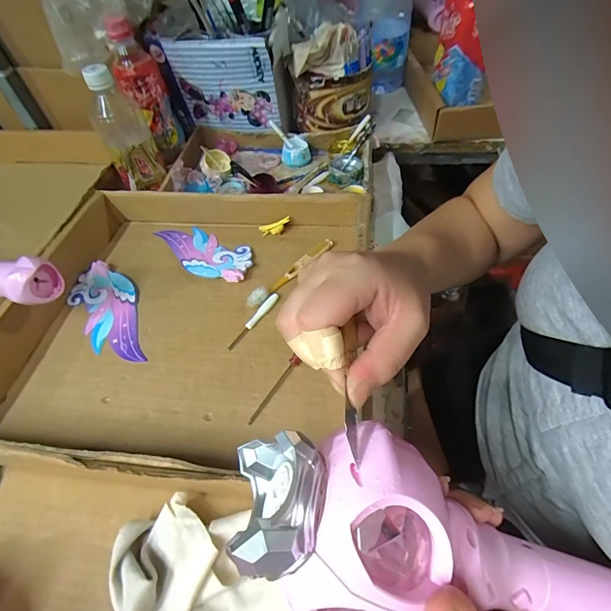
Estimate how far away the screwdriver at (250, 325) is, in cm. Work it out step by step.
Opposite edges: (277, 293), (229, 350)
Real size across the view ~ 8.3 cm
Apparent size = sqrt((277 - 229)**2 + (350 - 293)**2) = 75 px
Focal length ~ 360 px
Distance from the camera = focal length * real size / apparent size = 360 * 8.3 / 75 = 39.8 cm
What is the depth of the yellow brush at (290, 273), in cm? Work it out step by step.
Opposite edges: (247, 305), (331, 240)
Real size across the view ~ 13.0 cm
Apparent size = sqrt((331 - 247)**2 + (305 - 240)**2) = 106 px
Distance from the camera = focal length * real size / apparent size = 360 * 13.0 / 106 = 44.2 cm
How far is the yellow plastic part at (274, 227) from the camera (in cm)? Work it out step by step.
Opposite edges: (259, 230), (290, 218)
Real size across the view ~ 4.6 cm
Apparent size = sqrt((290 - 259)**2 + (230 - 218)**2) = 33 px
Distance from the camera = focal length * real size / apparent size = 360 * 4.6 / 33 = 50.2 cm
